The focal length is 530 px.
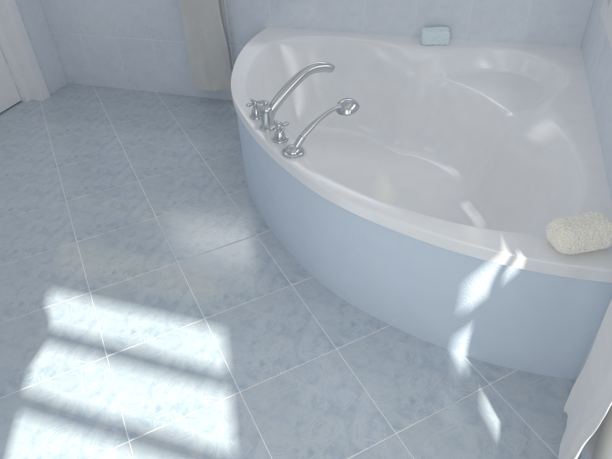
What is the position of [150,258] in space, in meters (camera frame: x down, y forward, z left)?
(0.11, 2.09, 0.61)

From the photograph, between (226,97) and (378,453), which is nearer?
(378,453)

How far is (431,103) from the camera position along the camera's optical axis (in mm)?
2487

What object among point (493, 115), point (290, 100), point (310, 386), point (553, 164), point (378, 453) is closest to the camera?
point (378, 453)

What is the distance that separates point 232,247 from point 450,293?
928mm

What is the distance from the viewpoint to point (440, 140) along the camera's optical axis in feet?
8.17

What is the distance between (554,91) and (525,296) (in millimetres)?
1132

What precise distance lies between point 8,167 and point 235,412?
1.93 meters

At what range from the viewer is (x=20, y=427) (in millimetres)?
1532

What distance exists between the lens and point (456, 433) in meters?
1.46

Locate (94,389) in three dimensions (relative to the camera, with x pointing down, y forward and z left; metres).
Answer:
(0.49, 1.62, 0.65)

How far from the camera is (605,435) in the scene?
115cm

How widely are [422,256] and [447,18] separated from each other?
152 centimetres

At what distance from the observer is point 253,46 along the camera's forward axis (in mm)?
2610

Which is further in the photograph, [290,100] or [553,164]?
[290,100]

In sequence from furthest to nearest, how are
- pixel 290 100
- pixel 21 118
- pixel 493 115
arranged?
pixel 21 118, pixel 290 100, pixel 493 115

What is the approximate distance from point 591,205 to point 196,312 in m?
1.29

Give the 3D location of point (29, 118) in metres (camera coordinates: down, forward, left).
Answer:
(-0.65, 3.11, 1.62)

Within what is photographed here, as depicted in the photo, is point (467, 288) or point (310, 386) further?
point (310, 386)

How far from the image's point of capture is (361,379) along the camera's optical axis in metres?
1.61

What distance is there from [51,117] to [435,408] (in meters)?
2.72

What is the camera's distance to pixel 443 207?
2.23 m

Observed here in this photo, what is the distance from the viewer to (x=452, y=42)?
8.32 feet
